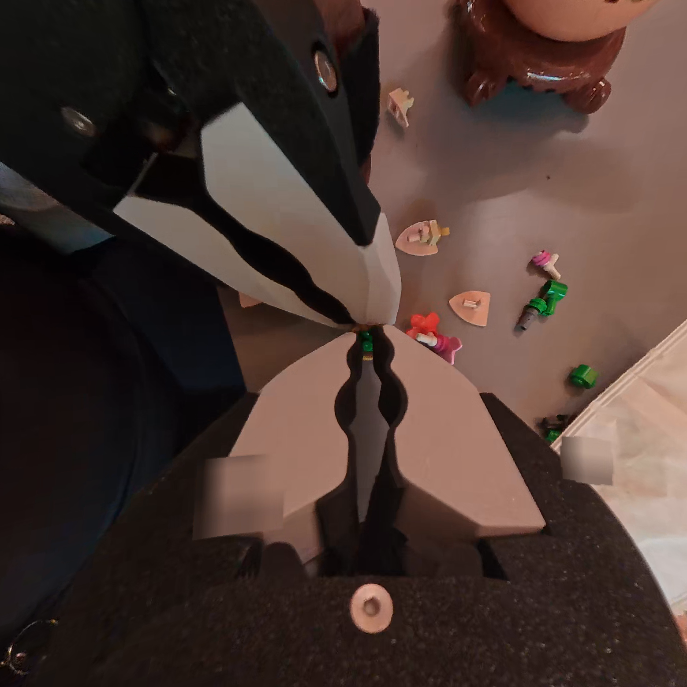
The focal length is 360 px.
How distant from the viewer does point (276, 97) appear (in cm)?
6.5

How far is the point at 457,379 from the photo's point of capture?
9.6 centimetres

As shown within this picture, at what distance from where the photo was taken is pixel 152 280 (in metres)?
0.284

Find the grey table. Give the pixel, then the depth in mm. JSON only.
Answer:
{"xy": [638, 214], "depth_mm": 171}

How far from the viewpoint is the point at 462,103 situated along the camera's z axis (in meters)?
0.180

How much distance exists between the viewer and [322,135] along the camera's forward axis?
0.228 ft

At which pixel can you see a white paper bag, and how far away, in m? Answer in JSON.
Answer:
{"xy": [684, 466], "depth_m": 0.124}

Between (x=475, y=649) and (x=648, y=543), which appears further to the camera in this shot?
(x=648, y=543)

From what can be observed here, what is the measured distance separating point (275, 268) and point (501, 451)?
0.089 metres

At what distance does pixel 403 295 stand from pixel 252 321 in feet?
0.220

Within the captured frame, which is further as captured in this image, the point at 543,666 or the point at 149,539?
the point at 149,539

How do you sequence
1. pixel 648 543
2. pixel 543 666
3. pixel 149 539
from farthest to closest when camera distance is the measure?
1. pixel 648 543
2. pixel 149 539
3. pixel 543 666

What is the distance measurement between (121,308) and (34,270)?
0.050m

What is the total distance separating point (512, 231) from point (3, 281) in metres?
0.275

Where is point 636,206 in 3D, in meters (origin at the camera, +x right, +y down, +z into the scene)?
(0.150, -0.070, 0.172)

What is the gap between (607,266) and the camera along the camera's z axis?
0.541ft

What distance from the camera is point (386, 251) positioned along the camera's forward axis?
107 mm

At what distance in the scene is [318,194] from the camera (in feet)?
0.270

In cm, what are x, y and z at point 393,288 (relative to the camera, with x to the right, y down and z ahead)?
(1.7, -1.8, 11.8)
